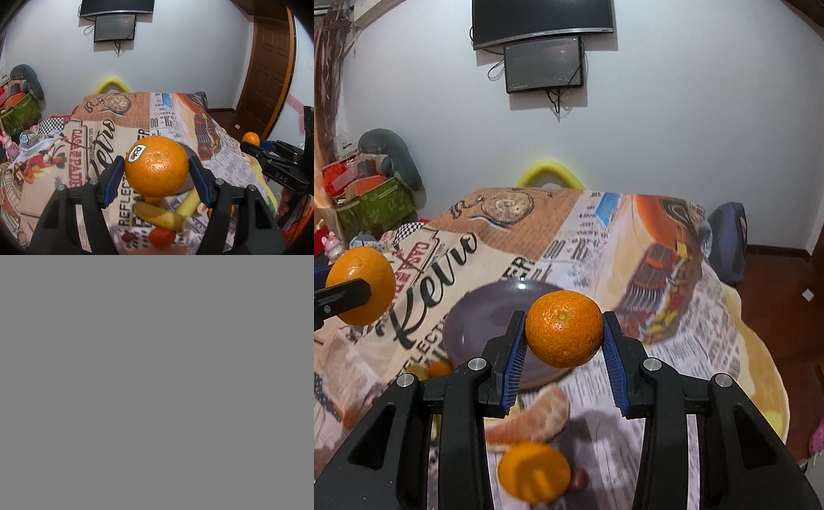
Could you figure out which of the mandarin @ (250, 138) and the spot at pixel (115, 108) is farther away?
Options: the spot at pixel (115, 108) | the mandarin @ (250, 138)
the spot at pixel (115, 108)
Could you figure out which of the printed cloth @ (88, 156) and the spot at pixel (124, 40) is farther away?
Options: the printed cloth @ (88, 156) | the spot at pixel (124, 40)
the spot at pixel (124, 40)
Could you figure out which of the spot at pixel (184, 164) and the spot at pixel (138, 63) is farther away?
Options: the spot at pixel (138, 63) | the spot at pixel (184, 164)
the spot at pixel (138, 63)
